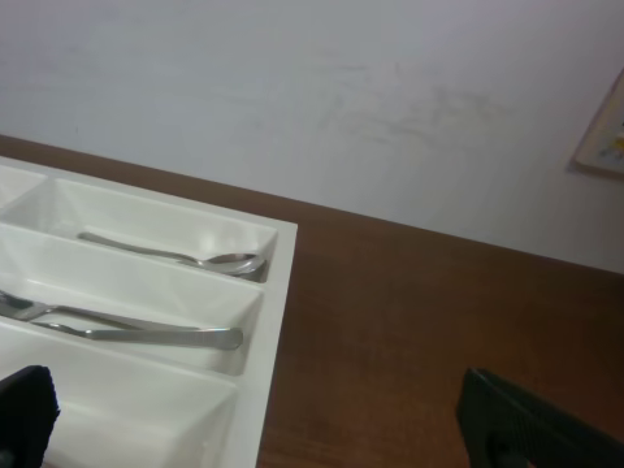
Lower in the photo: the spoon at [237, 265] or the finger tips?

the finger tips

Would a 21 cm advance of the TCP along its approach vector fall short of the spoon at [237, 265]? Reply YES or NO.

YES

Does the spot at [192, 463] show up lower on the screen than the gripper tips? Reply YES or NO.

YES

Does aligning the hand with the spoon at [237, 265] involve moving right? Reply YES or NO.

NO

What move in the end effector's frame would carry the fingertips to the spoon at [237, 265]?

1.7 cm left, 12.9 cm down and 28.9 cm forward

